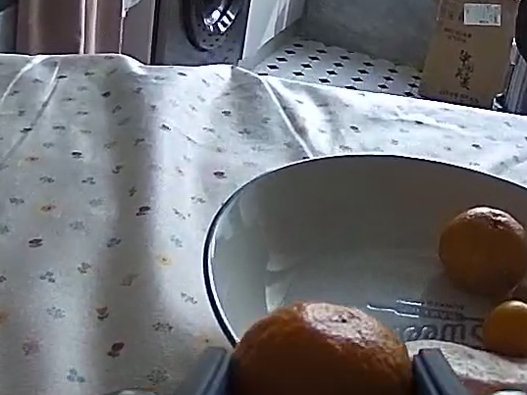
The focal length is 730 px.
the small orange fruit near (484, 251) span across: 4 cm
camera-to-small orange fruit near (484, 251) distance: 33 cm
